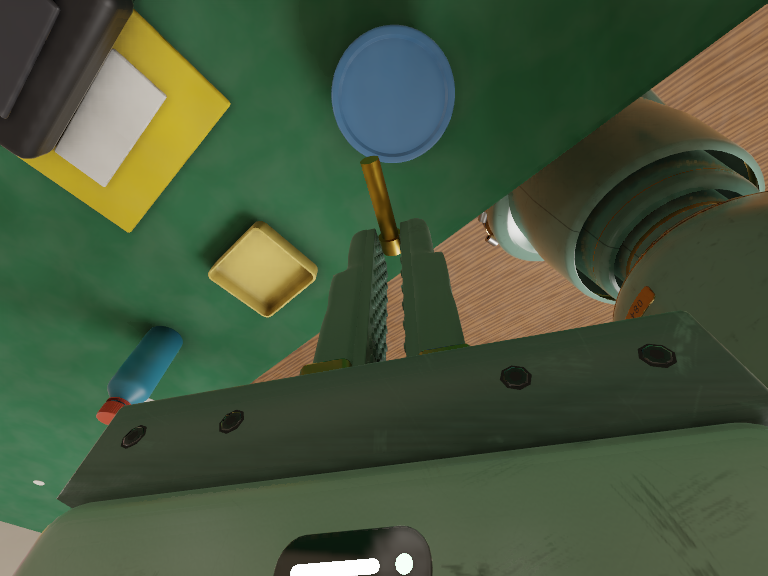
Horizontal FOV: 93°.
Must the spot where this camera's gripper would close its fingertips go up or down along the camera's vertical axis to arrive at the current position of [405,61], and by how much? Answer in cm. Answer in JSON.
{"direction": "up", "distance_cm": 13.6}

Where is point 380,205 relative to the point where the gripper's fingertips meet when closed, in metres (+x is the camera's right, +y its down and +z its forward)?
(-0.005, -0.013, -0.016)

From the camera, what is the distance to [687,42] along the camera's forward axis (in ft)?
0.923

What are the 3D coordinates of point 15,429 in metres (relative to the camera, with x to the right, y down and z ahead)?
(-0.588, 0.226, 0.578)

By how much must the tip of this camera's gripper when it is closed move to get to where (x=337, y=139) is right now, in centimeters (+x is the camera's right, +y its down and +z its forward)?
(-4.5, -11.4, 17.1)

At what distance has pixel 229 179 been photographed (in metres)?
0.344

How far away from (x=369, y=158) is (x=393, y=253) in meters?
0.038

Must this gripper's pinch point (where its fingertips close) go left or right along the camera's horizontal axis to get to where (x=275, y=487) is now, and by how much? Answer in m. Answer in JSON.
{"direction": "left", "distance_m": 0.020}

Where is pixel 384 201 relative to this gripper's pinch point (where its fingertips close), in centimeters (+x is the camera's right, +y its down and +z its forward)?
(-0.4, -1.4, -1.7)

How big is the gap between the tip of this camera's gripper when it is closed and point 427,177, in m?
0.213

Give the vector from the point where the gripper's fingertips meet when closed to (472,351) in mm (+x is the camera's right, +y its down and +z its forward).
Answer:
(12, 29, -87)

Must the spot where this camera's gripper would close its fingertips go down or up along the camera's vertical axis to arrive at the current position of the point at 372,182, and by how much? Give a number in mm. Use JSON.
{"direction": "up", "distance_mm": 20}

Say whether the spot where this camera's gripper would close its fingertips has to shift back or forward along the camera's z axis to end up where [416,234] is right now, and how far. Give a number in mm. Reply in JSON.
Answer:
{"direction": "back", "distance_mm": 20}

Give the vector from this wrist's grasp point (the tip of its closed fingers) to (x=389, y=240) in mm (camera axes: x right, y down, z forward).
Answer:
(-2, -1, -6)

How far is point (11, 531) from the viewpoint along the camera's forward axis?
4.407 ft

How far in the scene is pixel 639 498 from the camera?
4.0 centimetres

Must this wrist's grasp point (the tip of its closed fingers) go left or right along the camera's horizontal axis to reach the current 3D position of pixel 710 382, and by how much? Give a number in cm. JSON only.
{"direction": "right", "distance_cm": 4.1}

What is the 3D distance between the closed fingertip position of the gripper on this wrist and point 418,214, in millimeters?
222
